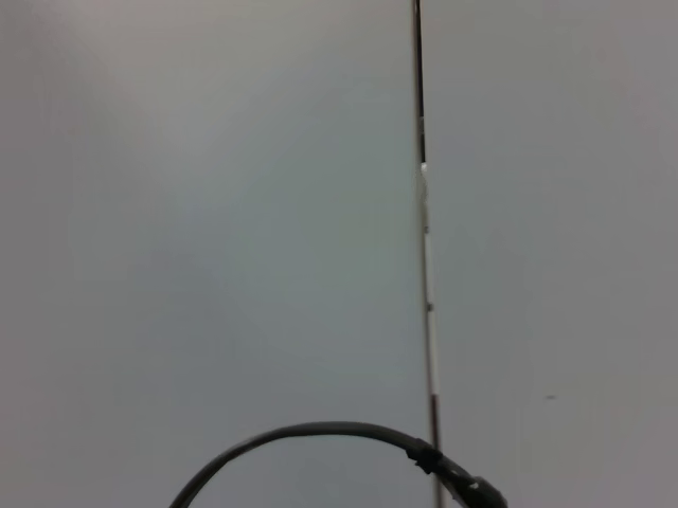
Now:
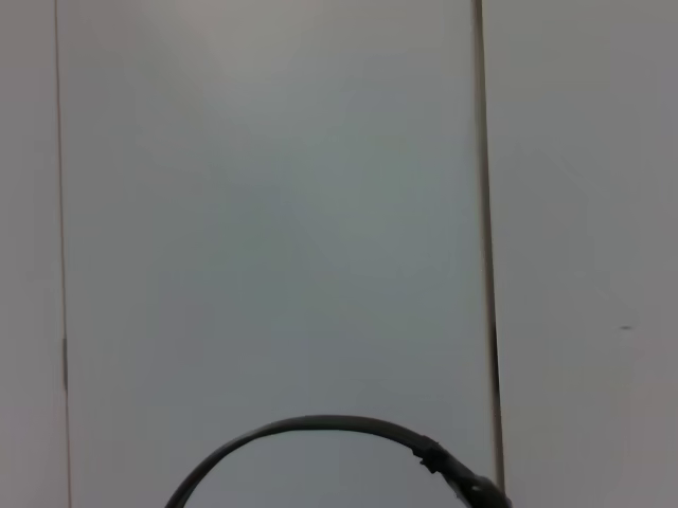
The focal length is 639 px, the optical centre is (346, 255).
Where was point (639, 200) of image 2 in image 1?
[566, 287]
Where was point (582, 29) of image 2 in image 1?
[517, 142]
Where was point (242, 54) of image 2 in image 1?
[197, 132]
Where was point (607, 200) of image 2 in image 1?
[540, 286]
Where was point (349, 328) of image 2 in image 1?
[295, 401]
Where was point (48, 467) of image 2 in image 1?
out of view
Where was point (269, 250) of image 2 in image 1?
[213, 321]
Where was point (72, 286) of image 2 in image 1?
out of view
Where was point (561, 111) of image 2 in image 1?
[501, 208]
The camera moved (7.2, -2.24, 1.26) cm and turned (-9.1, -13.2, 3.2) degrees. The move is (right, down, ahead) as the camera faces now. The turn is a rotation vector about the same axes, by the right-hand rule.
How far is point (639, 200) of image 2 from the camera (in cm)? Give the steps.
Match in image 1: (566, 287)
Lens distortion: small
Without the rotation = (566, 287) rotated by (9.1, 13.2, -3.2) degrees = (749, 164)
Disparity in x = 749 − 639 = 110 px
Pixels from centre = 749 − 346 = 403 px
Depth = (focal length × move right − pixels from centre × move ahead) ÷ disparity = (639 × 7.2 − 403 × 1.26) ÷ 110 = (4600.8 − 507.78) ÷ 110 = 4093.02 ÷ 110 = 37.2 cm
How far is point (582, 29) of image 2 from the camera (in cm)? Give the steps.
Match in image 1: (517, 142)
Lens distortion: small
Without the rotation = (517, 142) rotated by (9.1, 13.2, -3.2) degrees = (690, 1)
Disparity in x = 690 − 582 = 108 px
Pixels from centre = 690 − 346 = 344 px
Depth = (focal length × move right − pixels from centre × move ahead) ÷ disparity = (639 × 7.2 − 344 × 1.26) ÷ 108 = (4600.8 − 433.44) ÷ 108 = 4167.36 ÷ 108 = 38.6 cm
